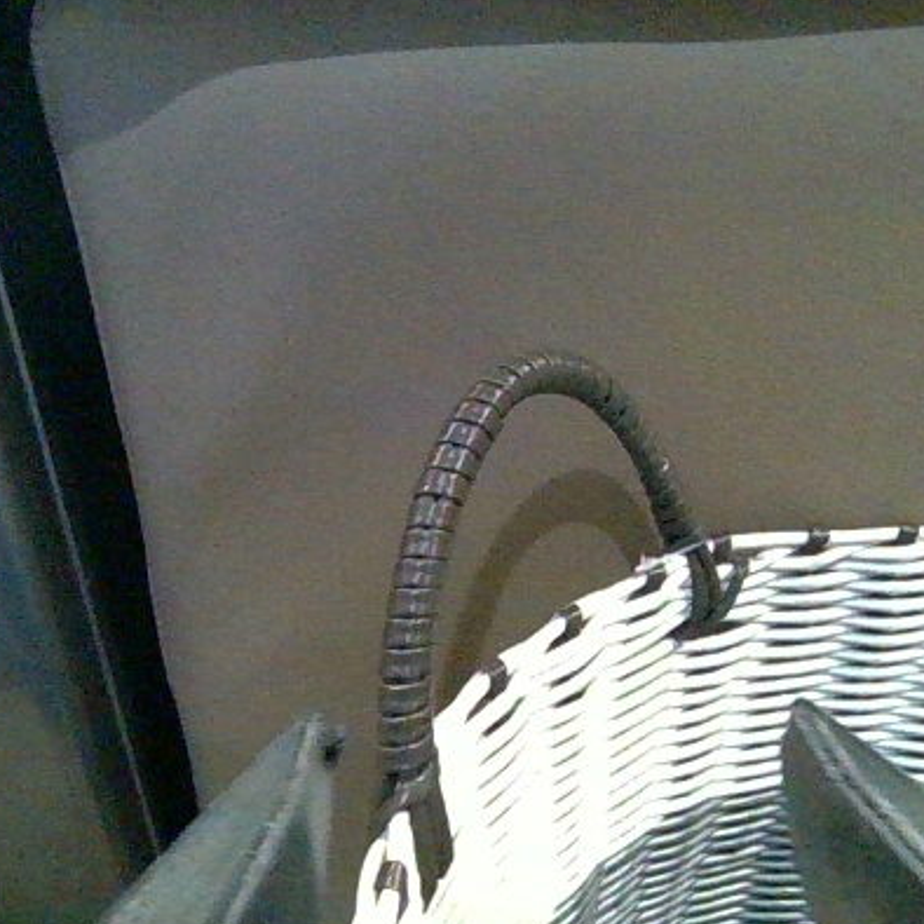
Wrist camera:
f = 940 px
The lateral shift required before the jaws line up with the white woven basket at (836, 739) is 2.9 centimeters right.
